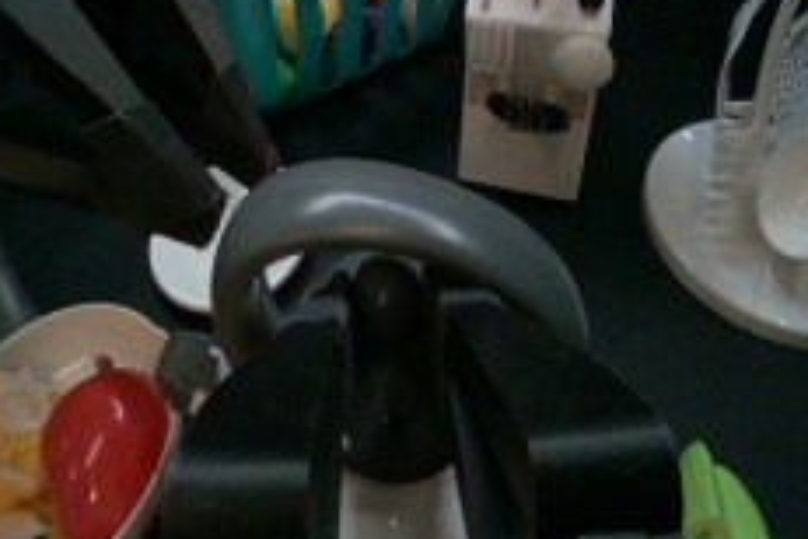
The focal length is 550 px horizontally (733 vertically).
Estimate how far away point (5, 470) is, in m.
0.248
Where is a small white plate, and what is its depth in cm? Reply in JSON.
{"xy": [180, 271], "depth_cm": 33.9}
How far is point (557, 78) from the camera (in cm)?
28.5
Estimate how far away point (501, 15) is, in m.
0.281
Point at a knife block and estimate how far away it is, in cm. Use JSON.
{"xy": [554, 54], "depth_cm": 27.9}
